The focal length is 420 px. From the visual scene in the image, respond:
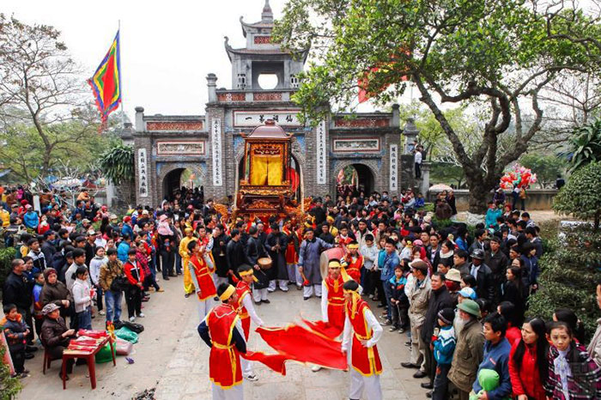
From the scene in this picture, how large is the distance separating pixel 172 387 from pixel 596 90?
14.5 meters

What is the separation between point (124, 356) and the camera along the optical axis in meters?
6.26

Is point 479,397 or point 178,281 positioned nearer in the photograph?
point 479,397

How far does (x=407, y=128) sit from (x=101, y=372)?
1697 cm

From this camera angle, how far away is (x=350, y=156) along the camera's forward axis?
1842 centimetres

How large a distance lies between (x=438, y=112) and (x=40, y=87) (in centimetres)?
1586

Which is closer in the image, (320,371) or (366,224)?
(320,371)

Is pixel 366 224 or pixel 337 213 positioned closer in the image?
pixel 366 224

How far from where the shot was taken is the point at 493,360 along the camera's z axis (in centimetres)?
380

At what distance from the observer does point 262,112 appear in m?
17.8

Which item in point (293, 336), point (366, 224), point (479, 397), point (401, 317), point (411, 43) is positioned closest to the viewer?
point (479, 397)

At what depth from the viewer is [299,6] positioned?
1706 centimetres

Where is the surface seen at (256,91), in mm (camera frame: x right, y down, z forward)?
(-1853, -4551, 17562)

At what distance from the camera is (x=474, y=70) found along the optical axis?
37.0 feet

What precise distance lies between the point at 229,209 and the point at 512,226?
28.7 feet

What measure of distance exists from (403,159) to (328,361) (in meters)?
14.9

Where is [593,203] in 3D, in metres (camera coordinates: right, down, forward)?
(2.96, 0.04, 4.23)

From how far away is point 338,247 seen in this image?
768cm

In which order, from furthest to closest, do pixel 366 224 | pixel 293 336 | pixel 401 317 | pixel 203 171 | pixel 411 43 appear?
pixel 203 171, pixel 411 43, pixel 366 224, pixel 401 317, pixel 293 336

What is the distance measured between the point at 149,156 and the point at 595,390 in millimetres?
17419

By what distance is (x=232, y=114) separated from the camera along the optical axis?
1781 cm

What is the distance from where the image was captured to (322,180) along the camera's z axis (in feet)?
59.5

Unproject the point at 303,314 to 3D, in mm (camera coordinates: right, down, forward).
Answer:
(55, 2081, 7609)
